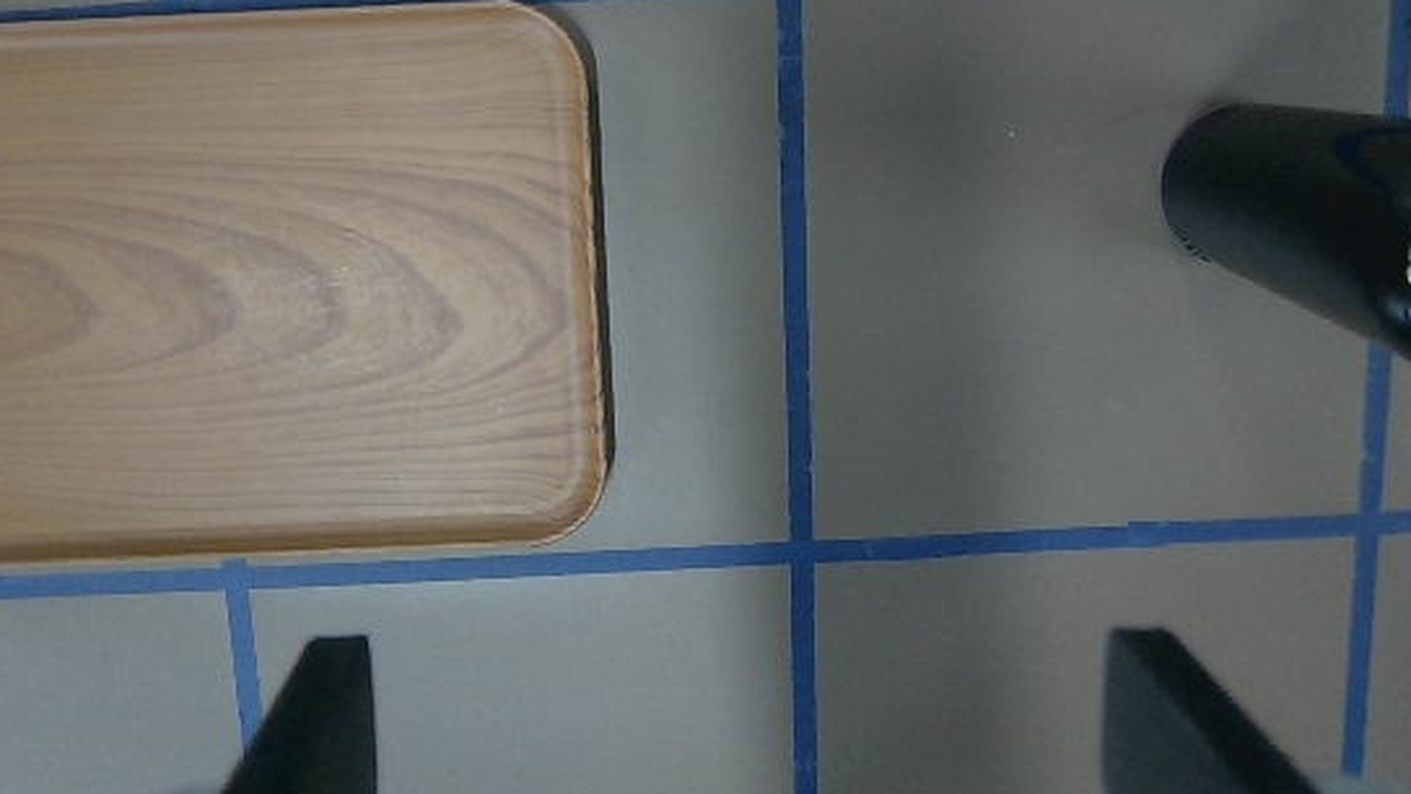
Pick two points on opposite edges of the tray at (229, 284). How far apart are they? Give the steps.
True size ≈ 22.5 cm
Opposite edges: (195, 15), (218, 552)
Size in the image = sqrt((218 - 195)^2 + (552 - 15)^2) = 537 px
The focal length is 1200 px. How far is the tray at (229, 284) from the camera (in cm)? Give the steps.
Depth = focal length * true size / size in the image = 1200 * 22.5 / 537 = 50.3 cm
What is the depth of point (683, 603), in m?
0.518
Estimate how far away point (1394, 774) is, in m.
0.534
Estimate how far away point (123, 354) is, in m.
0.497
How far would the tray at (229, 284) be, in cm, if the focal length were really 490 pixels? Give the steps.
Depth = focal length * true size / size in the image = 490 * 22.5 / 537 = 20.5 cm
